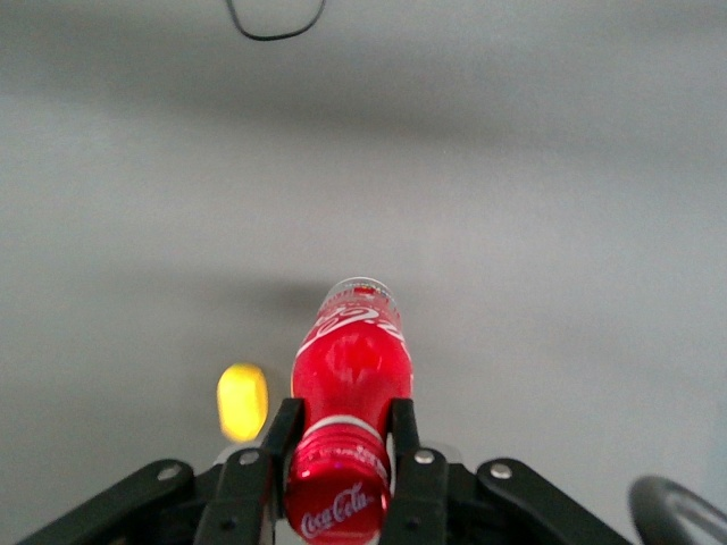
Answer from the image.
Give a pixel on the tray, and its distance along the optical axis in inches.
not visible
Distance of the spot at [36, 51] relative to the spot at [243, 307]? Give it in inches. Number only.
13.1
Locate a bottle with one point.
[352, 369]
